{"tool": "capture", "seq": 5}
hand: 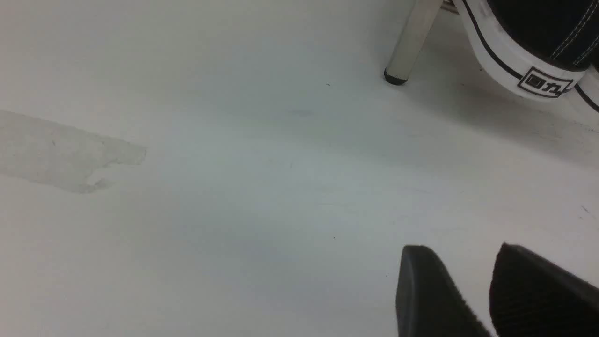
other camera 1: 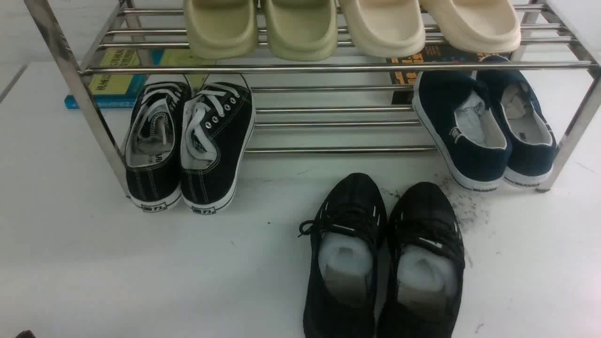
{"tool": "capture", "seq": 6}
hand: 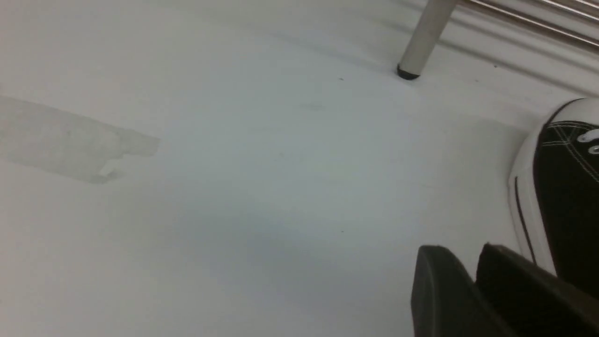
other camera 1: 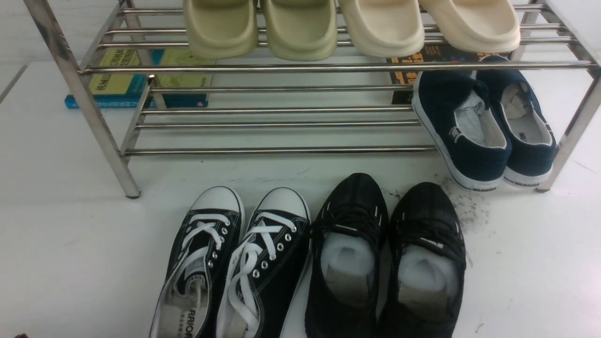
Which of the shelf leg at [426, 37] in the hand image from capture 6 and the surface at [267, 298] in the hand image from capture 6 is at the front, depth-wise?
the surface at [267, 298] in the hand image from capture 6
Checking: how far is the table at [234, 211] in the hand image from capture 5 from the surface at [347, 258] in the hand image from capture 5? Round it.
about 7 centimeters
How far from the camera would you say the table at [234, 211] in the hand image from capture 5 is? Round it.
about 25 centimeters
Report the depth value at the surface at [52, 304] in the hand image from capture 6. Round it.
about 19 centimeters
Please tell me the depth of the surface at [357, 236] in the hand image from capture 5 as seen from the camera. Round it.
about 26 centimeters
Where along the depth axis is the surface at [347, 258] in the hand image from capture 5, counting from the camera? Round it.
about 25 centimeters
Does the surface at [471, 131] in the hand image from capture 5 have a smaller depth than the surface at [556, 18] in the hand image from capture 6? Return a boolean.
true
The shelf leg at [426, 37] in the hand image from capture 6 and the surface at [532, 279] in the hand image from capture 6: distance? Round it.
about 29 centimeters
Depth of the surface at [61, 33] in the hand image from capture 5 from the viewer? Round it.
about 33 centimeters
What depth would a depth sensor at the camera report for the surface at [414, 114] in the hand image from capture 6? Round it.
about 35 centimeters
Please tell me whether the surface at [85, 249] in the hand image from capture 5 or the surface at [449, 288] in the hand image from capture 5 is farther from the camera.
the surface at [85, 249] in the hand image from capture 5
